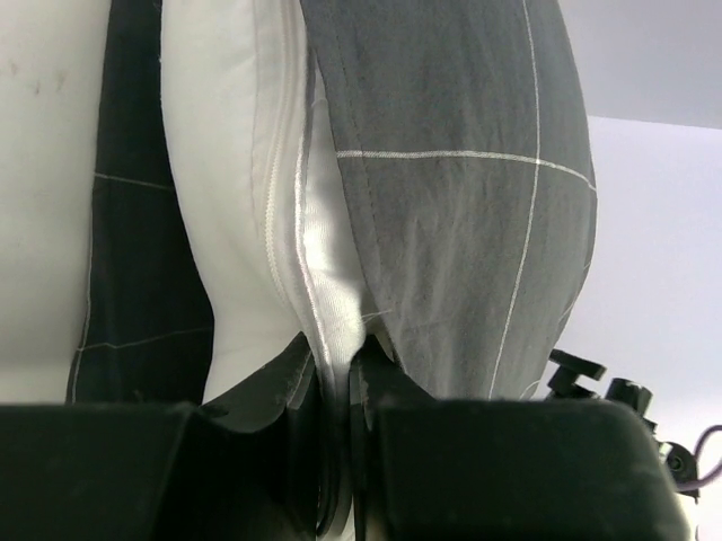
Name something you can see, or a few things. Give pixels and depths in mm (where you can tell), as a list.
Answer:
- pillowcase [451,169]: 136 mm
- white pillow [226,203]

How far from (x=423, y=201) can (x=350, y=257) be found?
0.032 m

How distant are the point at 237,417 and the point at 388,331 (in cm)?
5.9

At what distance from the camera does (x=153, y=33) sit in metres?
0.199

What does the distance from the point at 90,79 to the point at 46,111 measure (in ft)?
0.079

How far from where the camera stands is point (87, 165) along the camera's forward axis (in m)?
0.196

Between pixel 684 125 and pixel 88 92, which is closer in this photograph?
pixel 88 92

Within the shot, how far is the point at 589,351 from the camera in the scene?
2.875 feet

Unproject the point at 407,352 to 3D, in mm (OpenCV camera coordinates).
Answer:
(15, 22, 129)

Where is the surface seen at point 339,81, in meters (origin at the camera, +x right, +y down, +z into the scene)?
(-0.005, -0.051, 0.114)

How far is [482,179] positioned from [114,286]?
17.7 centimetres

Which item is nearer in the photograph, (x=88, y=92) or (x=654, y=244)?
(x=88, y=92)

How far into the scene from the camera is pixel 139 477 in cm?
3.3

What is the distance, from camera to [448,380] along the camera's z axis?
0.149 metres

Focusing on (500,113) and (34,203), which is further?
(34,203)

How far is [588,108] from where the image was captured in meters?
0.875

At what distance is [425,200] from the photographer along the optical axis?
130mm

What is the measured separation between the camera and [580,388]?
64.2 cm
